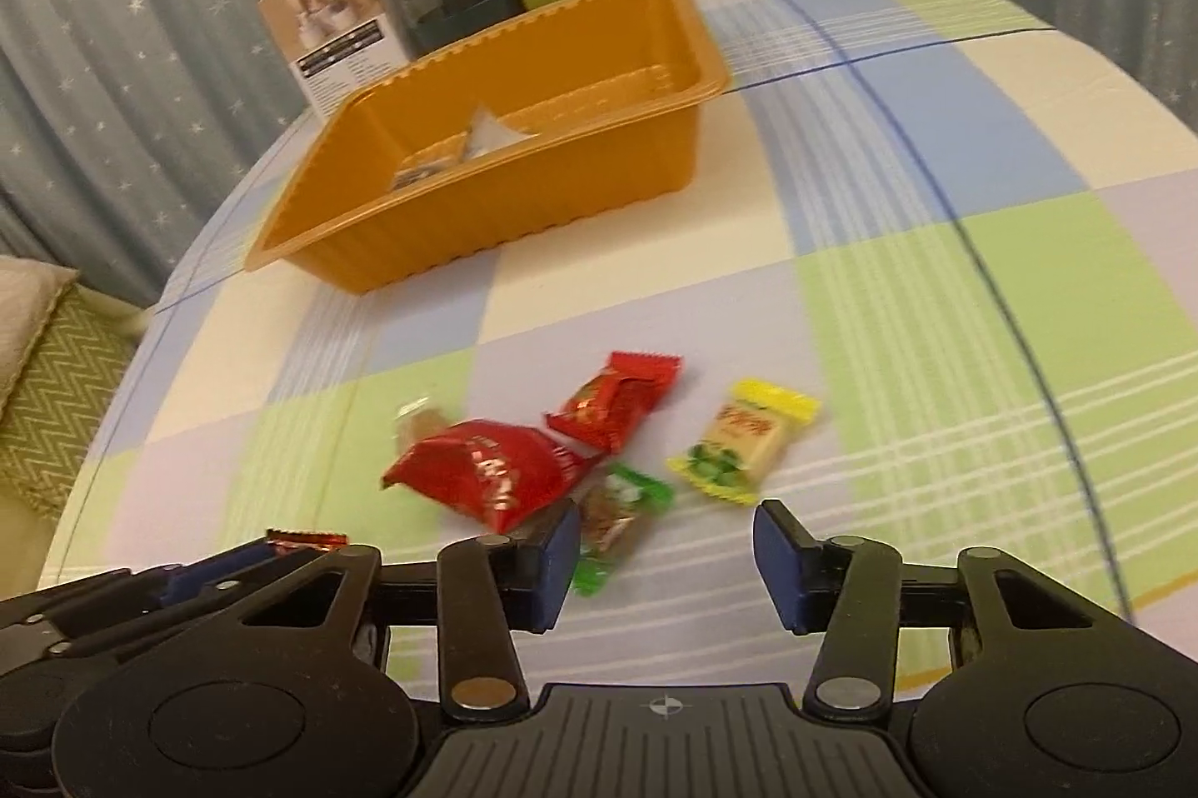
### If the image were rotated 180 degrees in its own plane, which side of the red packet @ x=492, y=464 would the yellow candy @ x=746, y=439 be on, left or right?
left

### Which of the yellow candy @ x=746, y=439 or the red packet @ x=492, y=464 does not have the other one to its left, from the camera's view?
the red packet

